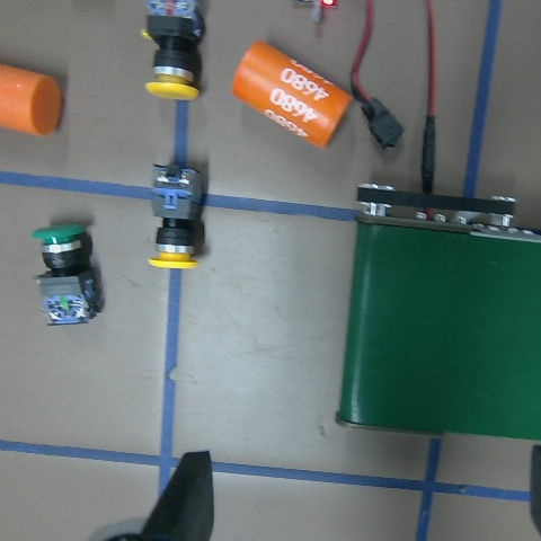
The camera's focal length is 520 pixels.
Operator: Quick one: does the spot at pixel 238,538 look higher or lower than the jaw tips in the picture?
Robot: Lower
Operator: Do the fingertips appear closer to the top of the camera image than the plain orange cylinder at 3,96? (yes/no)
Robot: No
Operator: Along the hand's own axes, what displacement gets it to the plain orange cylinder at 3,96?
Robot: 24.6 cm to the left, 15.9 cm up and 23.1 cm forward
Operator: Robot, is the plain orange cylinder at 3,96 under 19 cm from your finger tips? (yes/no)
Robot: No
